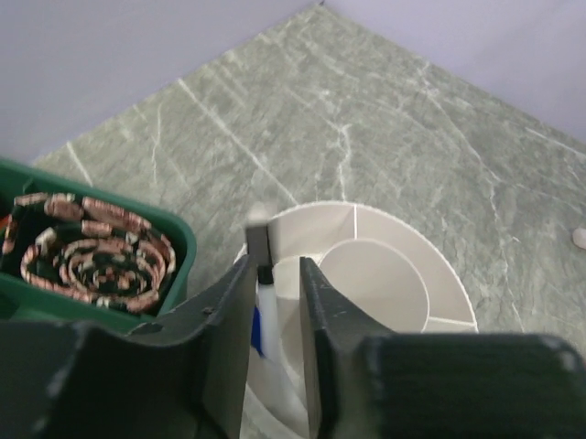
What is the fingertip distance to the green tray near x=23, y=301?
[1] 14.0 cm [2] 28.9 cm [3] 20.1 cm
3
